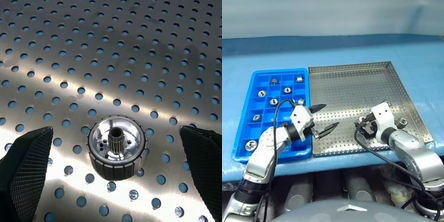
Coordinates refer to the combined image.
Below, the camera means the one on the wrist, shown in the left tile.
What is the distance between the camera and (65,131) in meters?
0.18

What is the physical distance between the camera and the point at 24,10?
0.25 m

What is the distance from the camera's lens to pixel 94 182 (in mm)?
164

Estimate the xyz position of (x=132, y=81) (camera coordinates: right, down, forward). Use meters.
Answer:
(0.023, -0.032, 0.214)

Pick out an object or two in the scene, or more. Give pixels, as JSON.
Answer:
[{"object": "roller", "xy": [117, 147]}]

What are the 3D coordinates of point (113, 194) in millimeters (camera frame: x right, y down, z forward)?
(2, 71, 161)

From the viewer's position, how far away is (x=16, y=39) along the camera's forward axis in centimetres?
22.9

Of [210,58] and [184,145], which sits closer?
[184,145]

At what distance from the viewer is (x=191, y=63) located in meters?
0.23

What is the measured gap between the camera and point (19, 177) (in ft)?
0.20

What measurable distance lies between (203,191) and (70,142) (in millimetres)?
122

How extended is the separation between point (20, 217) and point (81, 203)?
0.339ft

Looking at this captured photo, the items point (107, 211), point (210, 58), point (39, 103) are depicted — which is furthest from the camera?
point (210, 58)

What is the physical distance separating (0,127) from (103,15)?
7.65 inches

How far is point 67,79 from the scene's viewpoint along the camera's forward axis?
0.679 feet

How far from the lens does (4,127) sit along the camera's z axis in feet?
0.58

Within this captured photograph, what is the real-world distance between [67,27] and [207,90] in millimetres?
184

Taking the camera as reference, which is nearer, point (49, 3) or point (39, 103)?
point (39, 103)
